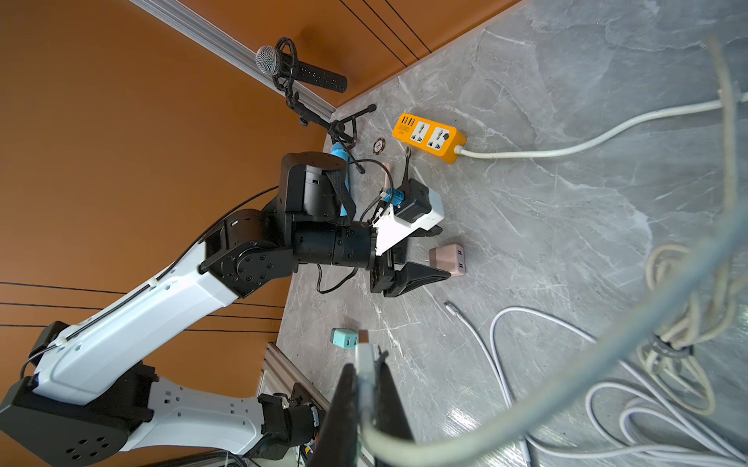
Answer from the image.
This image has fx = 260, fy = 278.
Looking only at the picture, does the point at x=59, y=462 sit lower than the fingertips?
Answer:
yes
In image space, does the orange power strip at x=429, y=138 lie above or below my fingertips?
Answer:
above
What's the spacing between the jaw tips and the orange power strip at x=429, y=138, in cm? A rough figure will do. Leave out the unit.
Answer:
43
